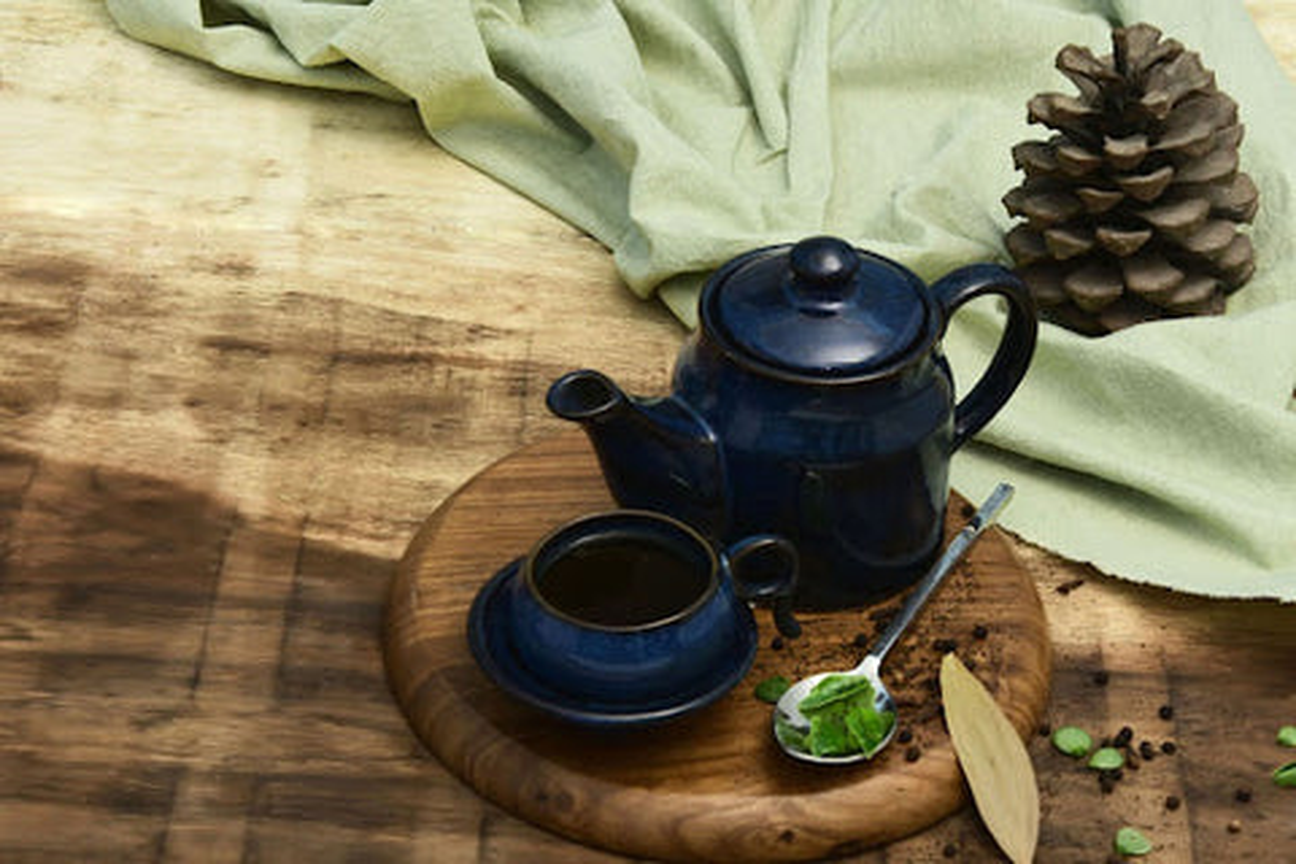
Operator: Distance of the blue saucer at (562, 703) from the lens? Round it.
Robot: The depth is 1.13m.
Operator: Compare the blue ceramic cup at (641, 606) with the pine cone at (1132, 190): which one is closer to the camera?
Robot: The blue ceramic cup, it seems.
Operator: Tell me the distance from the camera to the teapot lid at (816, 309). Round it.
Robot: Close to 1.16m.
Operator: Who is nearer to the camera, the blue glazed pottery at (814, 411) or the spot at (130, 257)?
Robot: The closer one is the blue glazed pottery at (814, 411).
